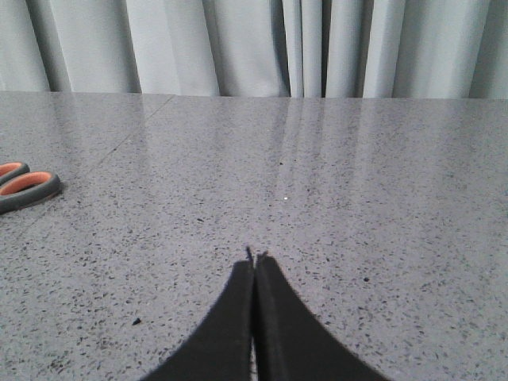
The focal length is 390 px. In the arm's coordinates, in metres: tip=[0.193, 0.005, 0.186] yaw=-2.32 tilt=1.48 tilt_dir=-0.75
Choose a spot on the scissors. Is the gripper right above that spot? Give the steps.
Scissors: at (25, 188)
Spot straight below the gripper: below the picture
Offset right in the picture: about -0.200 m
Offset up in the picture: about 0.215 m
Picture right, in the arm's axes = (cos(yaw), sin(yaw)) = (cos(-2.32), sin(-2.32)) = (-0.681, -0.732)
Picture up, in the arm's axes = (-sin(yaw), cos(yaw)) = (0.732, -0.681)
Move = offset right * picture right + offset up * picture up = -0.200 * (-0.681, -0.732) + 0.215 * (0.732, -0.681) = (0.294, 0.000) m
Target = tip + move = (0.193, 0.005) + (0.294, 0.000) = (0.487, 0.005) m
Distance to move = sqrt(0.294^2 + 0.000^2) = 0.294 m
Lined up (within 0.02 m)? 0.294 >= 0.02, so no
